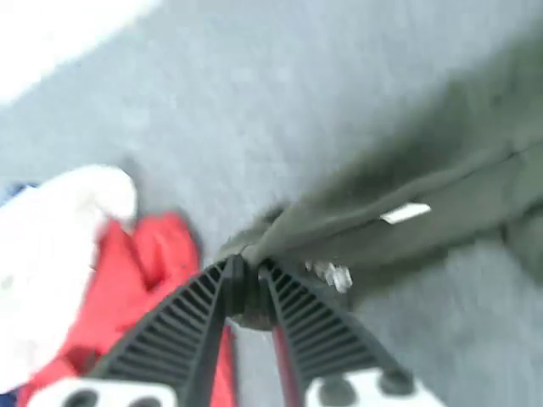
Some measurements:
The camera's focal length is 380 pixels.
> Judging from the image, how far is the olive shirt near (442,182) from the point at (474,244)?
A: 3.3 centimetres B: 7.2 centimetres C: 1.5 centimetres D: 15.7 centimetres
B
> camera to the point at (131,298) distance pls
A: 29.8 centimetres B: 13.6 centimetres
A
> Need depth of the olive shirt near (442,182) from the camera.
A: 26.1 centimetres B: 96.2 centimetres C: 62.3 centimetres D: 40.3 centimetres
A
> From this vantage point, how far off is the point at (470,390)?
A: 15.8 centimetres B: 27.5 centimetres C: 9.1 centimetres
B
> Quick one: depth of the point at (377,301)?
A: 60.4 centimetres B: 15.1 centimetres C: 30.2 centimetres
C
